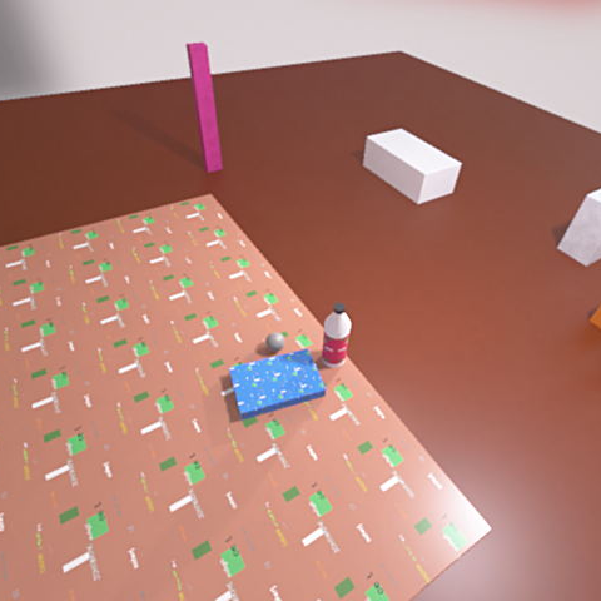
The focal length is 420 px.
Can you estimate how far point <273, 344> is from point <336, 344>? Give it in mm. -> 186 mm
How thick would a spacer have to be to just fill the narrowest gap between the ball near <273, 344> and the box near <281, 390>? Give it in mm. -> 26 mm
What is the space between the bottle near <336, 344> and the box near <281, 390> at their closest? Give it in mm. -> 33 mm
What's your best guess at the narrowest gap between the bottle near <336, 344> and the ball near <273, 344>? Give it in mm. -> 110 mm
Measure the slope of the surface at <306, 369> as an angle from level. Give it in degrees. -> 0°
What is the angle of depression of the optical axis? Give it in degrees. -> 45°
